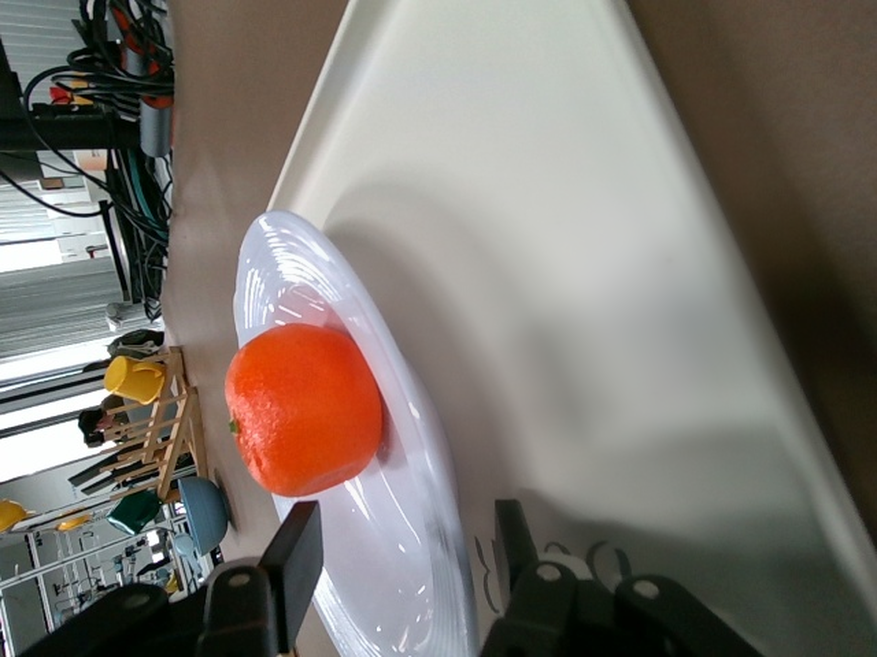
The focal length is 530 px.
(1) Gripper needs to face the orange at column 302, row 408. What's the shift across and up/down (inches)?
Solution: left 1.7 and up 1.0
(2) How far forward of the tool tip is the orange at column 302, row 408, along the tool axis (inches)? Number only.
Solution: 1.7
